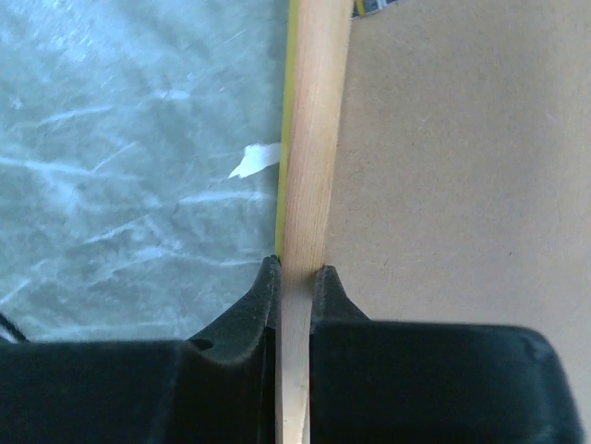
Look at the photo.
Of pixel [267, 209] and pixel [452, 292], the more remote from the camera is pixel [452, 292].
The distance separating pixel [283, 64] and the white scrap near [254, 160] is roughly 3.4 centimeters.
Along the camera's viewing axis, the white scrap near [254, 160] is 14.3 centimeters out.
